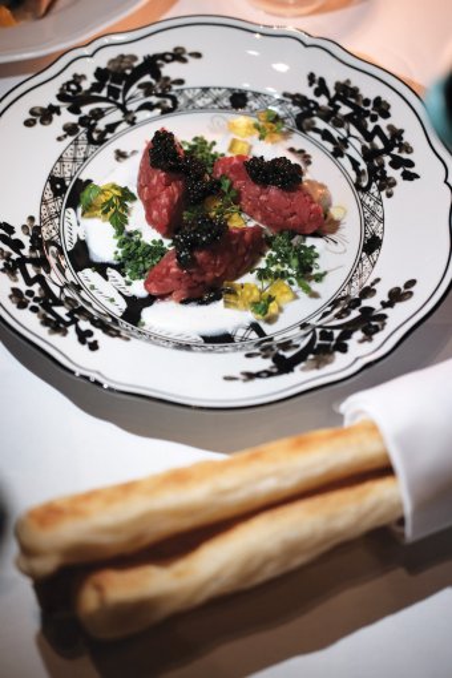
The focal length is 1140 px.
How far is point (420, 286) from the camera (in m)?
0.603
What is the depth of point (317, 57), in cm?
72.1
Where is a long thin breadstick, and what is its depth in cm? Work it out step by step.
Position in the image: (192, 496)
Opposite edges: (21, 547), (380, 440)
Span in pixels = √((380 − 21)² + (547 − 440)²) = 375 px
Physical span ≈ 16.4 cm
Distance = focal length × physical span ÷ span in pixels = 1140 × 16.4 ÷ 375 = 49.9 cm
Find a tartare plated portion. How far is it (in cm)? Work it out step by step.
Position in the image: (214, 224)
Opposite edges: (87, 229), (342, 216)
Span in pixels = √((342 − 87)² + (229 − 216)²) = 255 px
Physical span ≈ 15.0 cm
Distance = focal length × physical span ÷ span in pixels = 1140 × 15.0 ÷ 255 = 67.1 cm
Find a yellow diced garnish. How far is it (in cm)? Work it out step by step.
Position in the image: (101, 200)
Opposite edges: (91, 217), (114, 184)
Span in pixels = √((114 − 91)² + (217 − 184)²) = 40 px
Physical span ≈ 2.5 cm
Distance = focal length × physical span ÷ span in pixels = 1140 × 2.5 ÷ 40 = 71.2 cm
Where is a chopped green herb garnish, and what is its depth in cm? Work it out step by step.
Position in the image: (291, 262)
Opposite edges: (269, 251), (323, 277)
Span in pixels = √((323 − 269)² + (277 − 251)²) = 60 px
Physical span ≈ 3.5 cm
Distance = focal length × physical span ÷ span in pixels = 1140 × 3.5 ÷ 60 = 66.5 cm
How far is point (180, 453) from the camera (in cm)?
58.3
